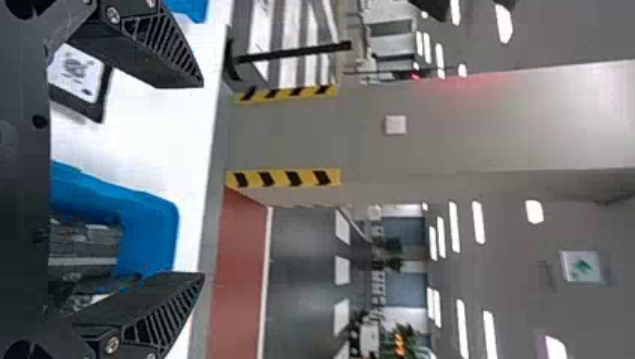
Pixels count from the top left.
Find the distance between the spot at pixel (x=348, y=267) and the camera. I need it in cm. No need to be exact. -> 797cm.
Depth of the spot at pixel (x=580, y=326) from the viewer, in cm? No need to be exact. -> 282cm.
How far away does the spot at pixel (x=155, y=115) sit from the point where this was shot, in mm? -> 524mm.
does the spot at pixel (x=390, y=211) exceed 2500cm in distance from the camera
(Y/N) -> N.
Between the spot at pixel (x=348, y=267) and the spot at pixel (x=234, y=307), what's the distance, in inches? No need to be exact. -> 226in.
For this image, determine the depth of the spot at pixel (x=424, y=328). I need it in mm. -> 12847mm.
